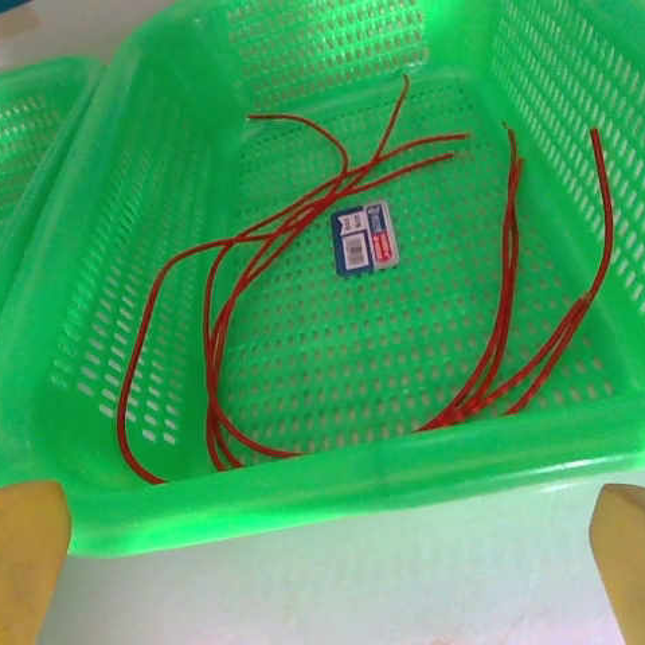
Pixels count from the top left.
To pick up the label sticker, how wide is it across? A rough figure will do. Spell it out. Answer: Three centimetres
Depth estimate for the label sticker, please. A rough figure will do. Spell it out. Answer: Thirty-one centimetres
